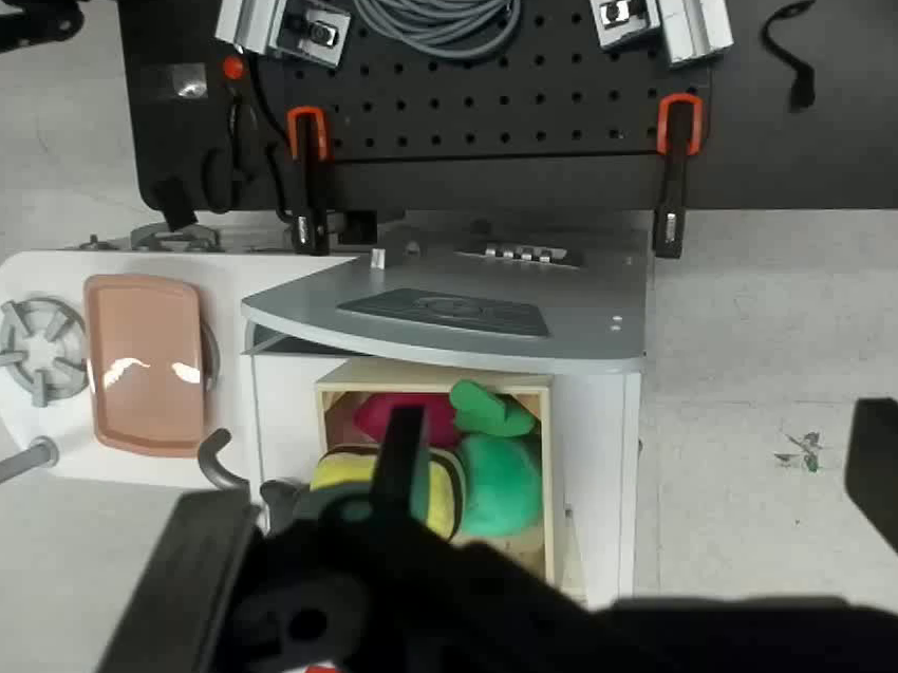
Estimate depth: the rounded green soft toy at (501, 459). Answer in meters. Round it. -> 0.41
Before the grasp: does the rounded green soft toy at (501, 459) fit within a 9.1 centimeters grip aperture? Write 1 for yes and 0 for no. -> 1
